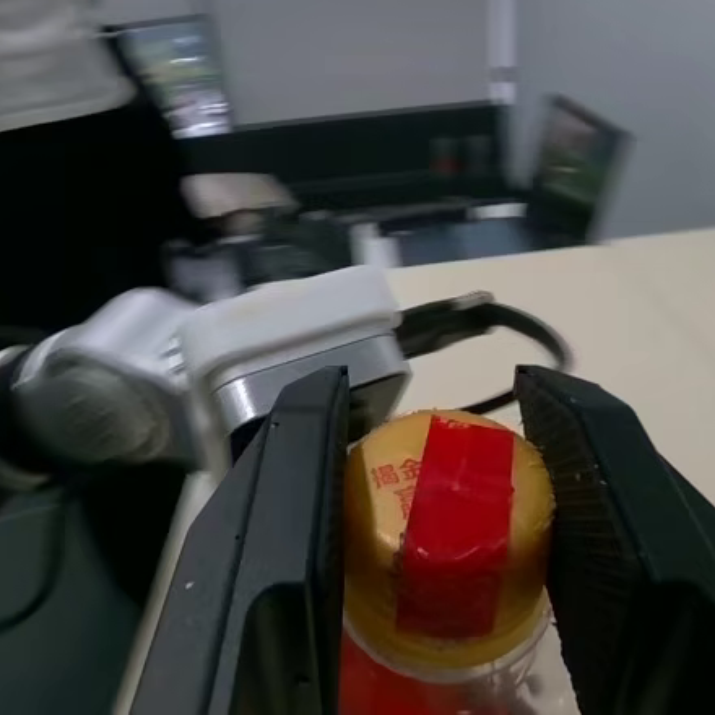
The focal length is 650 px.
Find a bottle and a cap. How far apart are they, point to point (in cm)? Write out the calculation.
Bottle: pixel (447, 491), depth ≈ 7.8 cm
Cap: pixel (385, 462), depth ≈ 8.2 cm
Difference in the image plane ≈ 0.8 cm
Depth difference = 8.2 - 7.8 = 0.4 cm
Distance = √(difference in the image plane² + depth difference²) = √(0.8² + 0.4²) = 0.9 cm
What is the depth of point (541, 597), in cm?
8.0
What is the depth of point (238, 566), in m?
0.061
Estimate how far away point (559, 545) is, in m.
0.079
